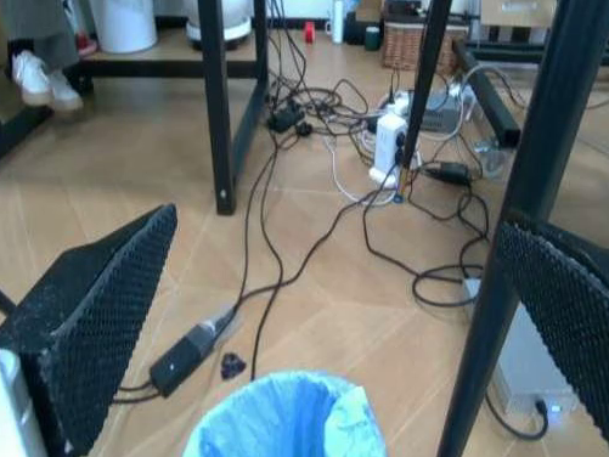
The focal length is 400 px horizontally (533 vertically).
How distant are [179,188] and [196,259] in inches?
12.14

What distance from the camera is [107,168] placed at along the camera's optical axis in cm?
139.7

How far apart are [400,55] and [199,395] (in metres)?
1.731

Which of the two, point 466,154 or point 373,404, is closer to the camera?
point 373,404

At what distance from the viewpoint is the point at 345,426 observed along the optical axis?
0.446 m

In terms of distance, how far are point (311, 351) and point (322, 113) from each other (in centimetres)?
100.8

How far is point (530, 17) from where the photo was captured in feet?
6.250

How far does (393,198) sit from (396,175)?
7.0cm

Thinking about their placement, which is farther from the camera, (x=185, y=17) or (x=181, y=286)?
(x=185, y=17)

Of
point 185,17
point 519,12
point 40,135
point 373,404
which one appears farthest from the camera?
point 185,17

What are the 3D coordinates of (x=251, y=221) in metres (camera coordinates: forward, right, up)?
(1.169, -0.156, 0.015)

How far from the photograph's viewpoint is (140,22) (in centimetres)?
227.6

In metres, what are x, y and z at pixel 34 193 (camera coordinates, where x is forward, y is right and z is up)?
(1.285, -0.882, 0.085)

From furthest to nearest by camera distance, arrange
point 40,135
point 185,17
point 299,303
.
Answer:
point 185,17 > point 40,135 > point 299,303

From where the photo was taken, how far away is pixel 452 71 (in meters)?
1.994

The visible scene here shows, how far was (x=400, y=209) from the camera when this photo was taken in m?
1.206

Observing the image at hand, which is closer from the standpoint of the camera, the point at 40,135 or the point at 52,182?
the point at 52,182

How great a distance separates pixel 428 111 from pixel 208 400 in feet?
3.888

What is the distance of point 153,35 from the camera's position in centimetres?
239.2

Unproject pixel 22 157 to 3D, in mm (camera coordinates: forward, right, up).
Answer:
(1458, -1049, 198)

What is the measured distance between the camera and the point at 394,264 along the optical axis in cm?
103.8

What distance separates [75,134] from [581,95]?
5.617 ft

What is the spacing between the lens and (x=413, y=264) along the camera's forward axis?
103.8 cm
